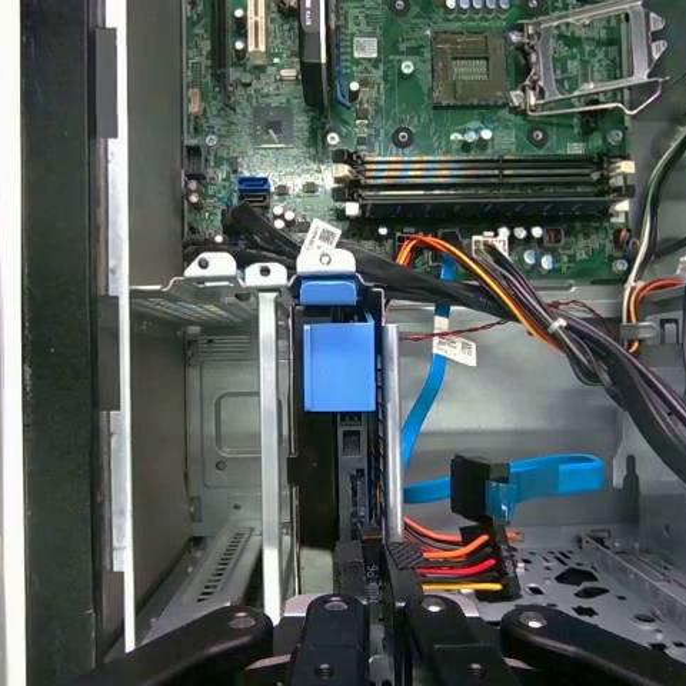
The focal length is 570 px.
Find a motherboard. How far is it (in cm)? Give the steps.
Pixel: (372, 117)
Edges: (186, 140), (626, 140)
Apparent size = 626 - 186 = 440 px
True size ≈ 24.5 cm
Depth = focal length * true size / apparent size = 570 * 24.5 / 440 = 31.7 cm
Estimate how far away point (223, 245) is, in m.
0.295
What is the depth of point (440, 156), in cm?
30.9
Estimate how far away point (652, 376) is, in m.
0.238
